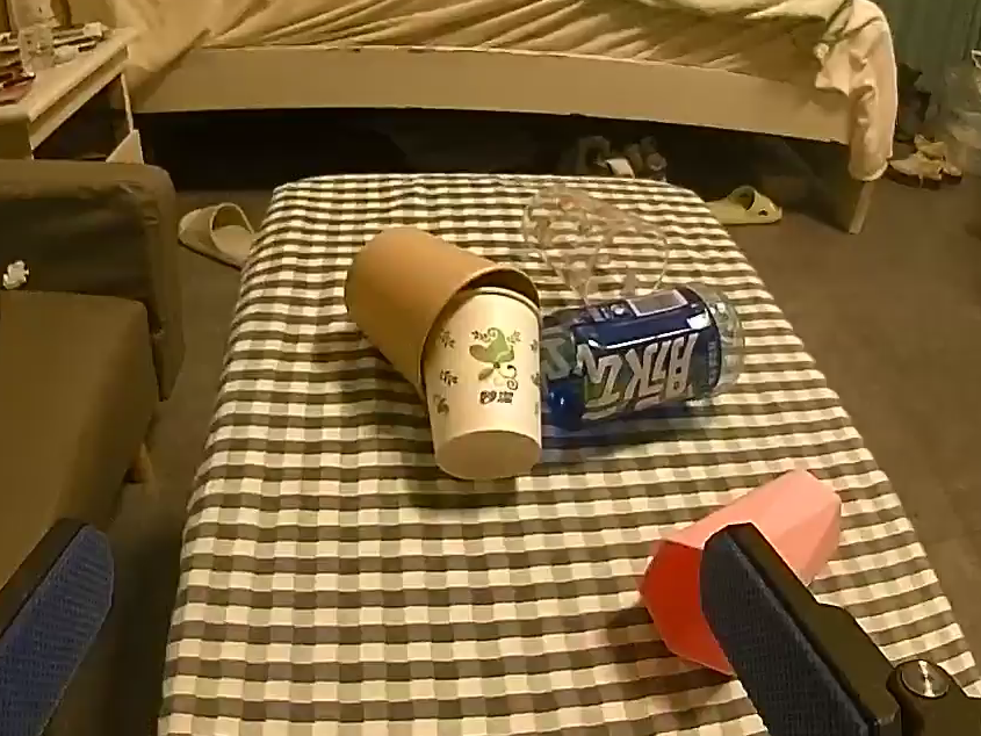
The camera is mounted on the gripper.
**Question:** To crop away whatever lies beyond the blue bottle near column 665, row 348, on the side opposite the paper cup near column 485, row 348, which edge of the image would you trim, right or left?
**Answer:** right

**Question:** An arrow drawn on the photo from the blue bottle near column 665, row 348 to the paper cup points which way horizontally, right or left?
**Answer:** left

